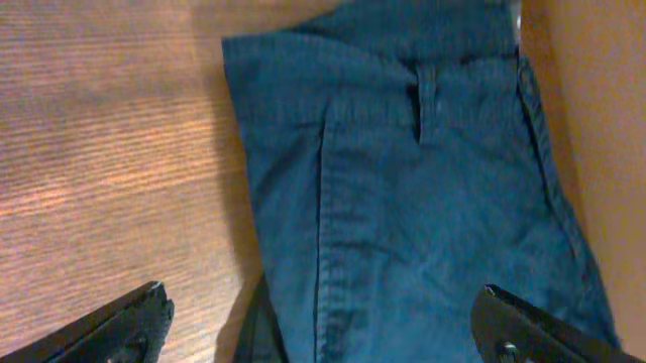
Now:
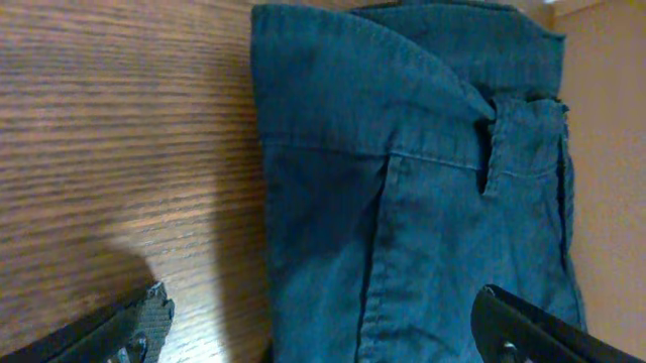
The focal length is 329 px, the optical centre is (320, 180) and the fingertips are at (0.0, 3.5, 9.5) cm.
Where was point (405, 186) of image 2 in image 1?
[341, 141]
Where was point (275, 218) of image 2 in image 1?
[251, 171]
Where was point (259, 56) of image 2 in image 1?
[228, 71]
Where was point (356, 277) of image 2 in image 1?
[311, 205]
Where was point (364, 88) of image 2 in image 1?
[299, 78]
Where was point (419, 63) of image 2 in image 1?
[339, 54]
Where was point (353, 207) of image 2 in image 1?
[303, 159]
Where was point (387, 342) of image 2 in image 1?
[340, 250]
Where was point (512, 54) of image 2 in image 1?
[439, 30]
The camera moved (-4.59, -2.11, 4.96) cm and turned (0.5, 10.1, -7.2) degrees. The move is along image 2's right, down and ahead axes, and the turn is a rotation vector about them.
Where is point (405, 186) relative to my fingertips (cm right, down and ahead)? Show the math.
In image 1: (341, 141)
Lens distortion: small
Corrected for the turn = (341, 141) rotated by (-0.5, -10.1, 7.2) degrees = (288, 143)
Disparity in x = 288 - 405 = -117 px
Pixels from centre = 288 - 320 = -32 px
Depth = (focal length * move right - pixels from centre * move ahead) / disparity = (329 * (-4.59) - (-32) * 4.96) / (-117) = (-1510.11 - (-158.72)) / (-117) = -1351.39 / (-117) = 11.6 cm
Right of the camera = (x - centre x) * depth / focal length = (405 - 320) * 11.6 / 329 = 3.0 cm
Down from the camera = (y - centre y) * depth / focal length = (186 - 180) * 11.6 / 329 = 0.2 cm
From the fingertips = (right, down, depth) - fingertips = (3.0, 0.2, 11.6) - (0.0, 3.5, 9.5) = (3.0, -3.3, 2.1) cm
Would closing now pinch that exact spot? no
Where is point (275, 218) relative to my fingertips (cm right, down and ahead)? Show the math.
In image 1: (251, 171)
Lens distortion: small
Corrected for the turn = (251, 171) rotated by (-0.5, -10.1, 7.2) degrees = (189, 161)
Disparity in x = 189 - 275 = -86 px
Pixels from centre = 189 - 320 = -131 px
Depth = (focal length * move right - pixels from centre * move ahead) / disparity = (329 * (-4.59) - (-131) * 4.96) / (-86) = (-1510.11 - (-649.76)) / (-86) = -860.35 / (-86) = 10.0 cm
Right of the camera = (x - centre x) * depth / focal length = (275 - 320) * 10.0 / 329 = -1.4 cm
Down from the camera = (y - centre y) * depth / focal length = (218 - 180) * 10.0 / 329 = 1.2 cm
From the fingertips = (right, down, depth) - fingertips = (-1.4, 1.2, 10.0) - (0.0, 3.5, 9.5) = (-1.4, -2.3, 0.5) cm
Would closing now pinch that exact spot? no
